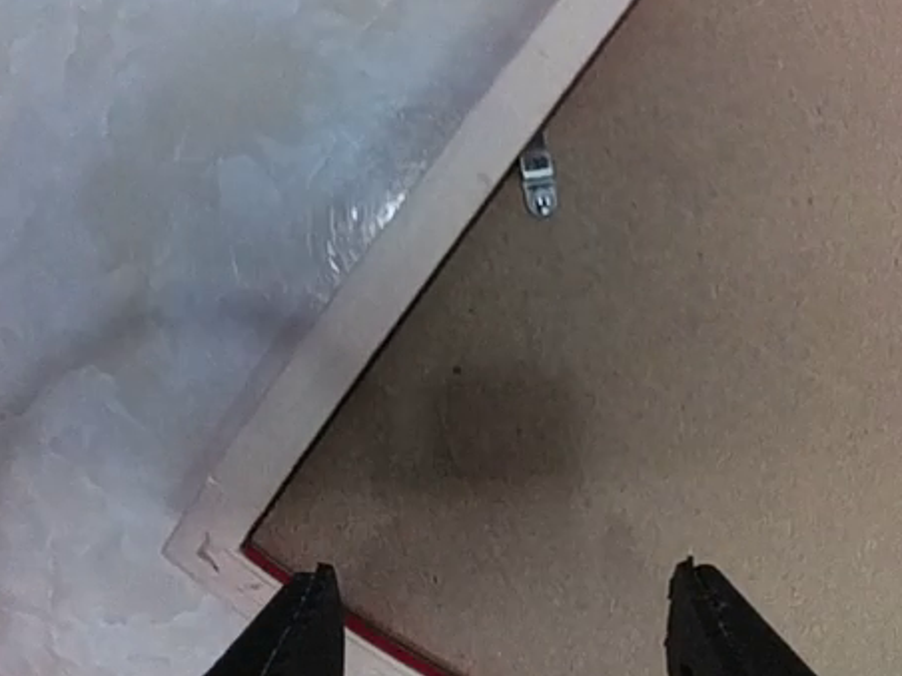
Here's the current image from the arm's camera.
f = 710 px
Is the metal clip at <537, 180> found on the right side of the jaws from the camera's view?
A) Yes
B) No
A
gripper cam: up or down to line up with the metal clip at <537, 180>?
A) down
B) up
B
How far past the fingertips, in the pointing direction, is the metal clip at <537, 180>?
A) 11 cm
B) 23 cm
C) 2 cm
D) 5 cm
A
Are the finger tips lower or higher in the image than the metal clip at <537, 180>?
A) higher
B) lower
B
